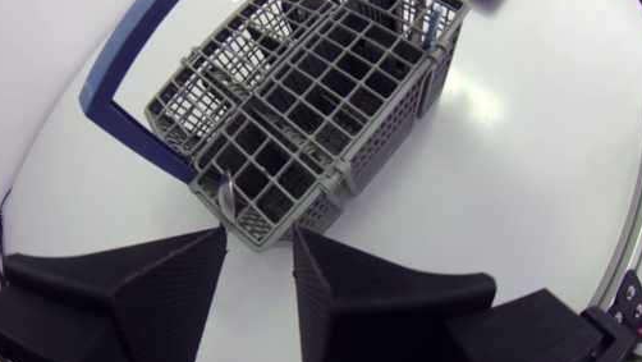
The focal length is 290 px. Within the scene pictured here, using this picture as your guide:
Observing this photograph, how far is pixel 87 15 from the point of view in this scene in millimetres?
371

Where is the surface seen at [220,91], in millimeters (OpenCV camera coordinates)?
(-68, -61, 182)

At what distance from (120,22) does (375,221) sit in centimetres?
24.0

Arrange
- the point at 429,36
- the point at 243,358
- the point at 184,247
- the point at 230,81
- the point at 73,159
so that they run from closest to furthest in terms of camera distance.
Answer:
the point at 184,247, the point at 429,36, the point at 230,81, the point at 243,358, the point at 73,159

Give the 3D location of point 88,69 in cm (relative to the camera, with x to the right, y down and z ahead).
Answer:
(-46.5, -22.2, 41.6)

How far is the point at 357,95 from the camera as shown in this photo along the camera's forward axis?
0.164 m

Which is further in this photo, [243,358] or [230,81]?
[243,358]

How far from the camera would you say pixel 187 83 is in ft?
0.617

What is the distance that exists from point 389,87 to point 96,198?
0.411 metres

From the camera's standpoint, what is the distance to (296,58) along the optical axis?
175 millimetres

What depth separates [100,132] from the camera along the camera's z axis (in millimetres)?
361

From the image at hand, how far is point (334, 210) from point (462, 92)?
0.182m

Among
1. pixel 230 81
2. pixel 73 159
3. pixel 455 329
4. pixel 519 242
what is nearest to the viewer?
pixel 455 329

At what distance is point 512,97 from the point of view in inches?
10.07

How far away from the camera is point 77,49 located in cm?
39.8

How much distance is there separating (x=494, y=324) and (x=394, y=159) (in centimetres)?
23.6

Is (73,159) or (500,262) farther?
(73,159)

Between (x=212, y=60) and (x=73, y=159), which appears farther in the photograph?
(x=73, y=159)

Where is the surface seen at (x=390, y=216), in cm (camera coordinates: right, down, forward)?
(6.4, 3.3, 25.7)

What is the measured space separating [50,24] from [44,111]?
20.7cm

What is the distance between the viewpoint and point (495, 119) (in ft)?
0.839

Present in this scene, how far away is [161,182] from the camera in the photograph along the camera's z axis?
1.023 ft

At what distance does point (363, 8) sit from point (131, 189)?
34.2 cm
